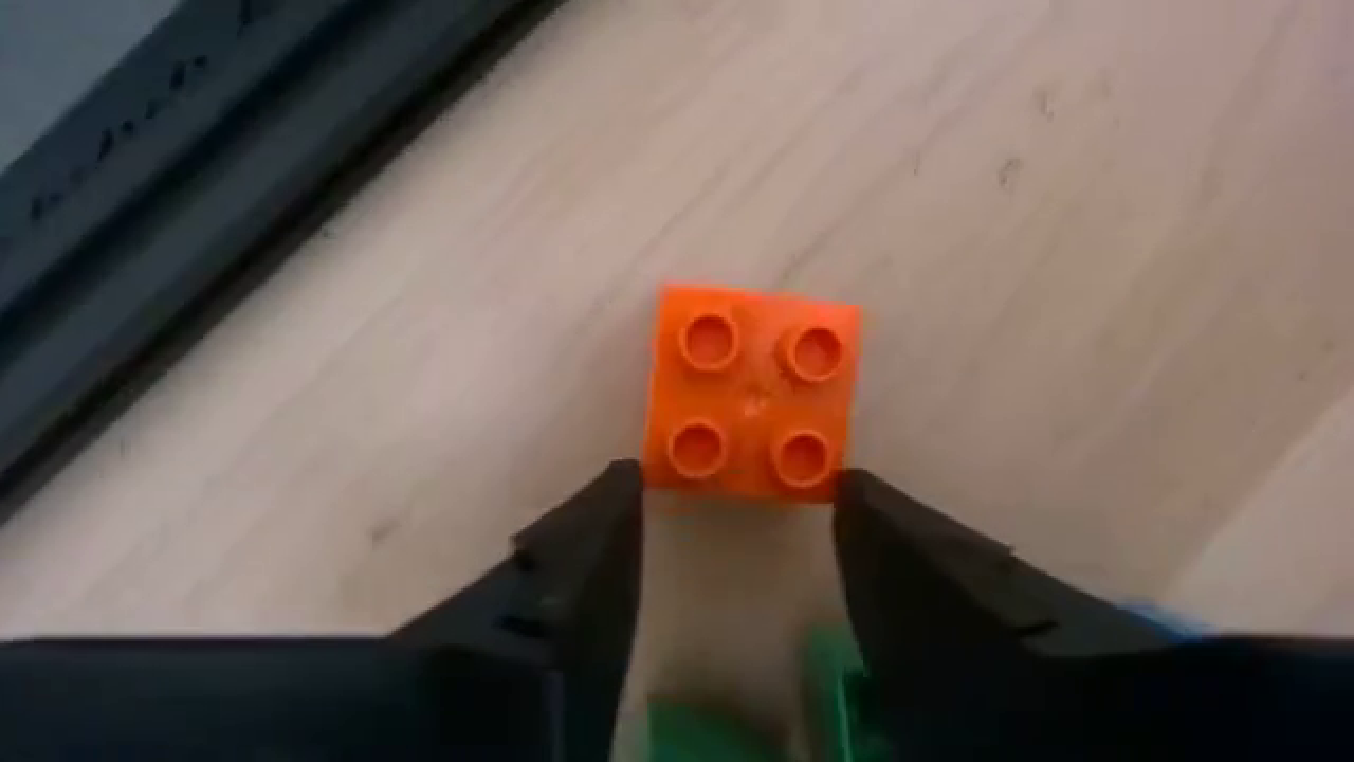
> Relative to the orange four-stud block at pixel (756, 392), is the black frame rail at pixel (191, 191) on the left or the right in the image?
left
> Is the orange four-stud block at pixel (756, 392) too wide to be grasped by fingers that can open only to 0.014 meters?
yes
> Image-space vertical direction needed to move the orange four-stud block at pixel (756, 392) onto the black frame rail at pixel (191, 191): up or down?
up
